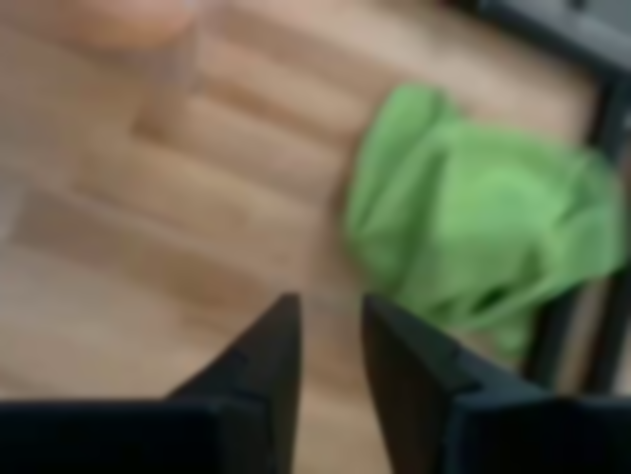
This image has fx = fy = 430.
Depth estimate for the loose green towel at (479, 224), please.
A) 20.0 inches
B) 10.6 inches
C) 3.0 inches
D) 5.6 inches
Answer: B
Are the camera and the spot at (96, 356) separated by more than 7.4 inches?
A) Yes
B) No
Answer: A
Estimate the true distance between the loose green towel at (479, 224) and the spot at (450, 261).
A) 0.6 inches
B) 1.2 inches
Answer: B
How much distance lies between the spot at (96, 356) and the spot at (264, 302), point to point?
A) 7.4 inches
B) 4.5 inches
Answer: B
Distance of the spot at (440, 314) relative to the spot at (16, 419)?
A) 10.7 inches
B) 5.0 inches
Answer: A
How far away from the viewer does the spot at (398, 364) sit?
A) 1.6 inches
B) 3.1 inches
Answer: B
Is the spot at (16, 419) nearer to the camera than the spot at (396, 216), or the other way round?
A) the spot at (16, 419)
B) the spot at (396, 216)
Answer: A
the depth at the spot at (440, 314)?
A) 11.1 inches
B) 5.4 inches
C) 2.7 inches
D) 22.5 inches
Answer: A
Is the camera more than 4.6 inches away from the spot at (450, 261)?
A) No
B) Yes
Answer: B
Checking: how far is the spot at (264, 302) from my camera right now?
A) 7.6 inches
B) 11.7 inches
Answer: B
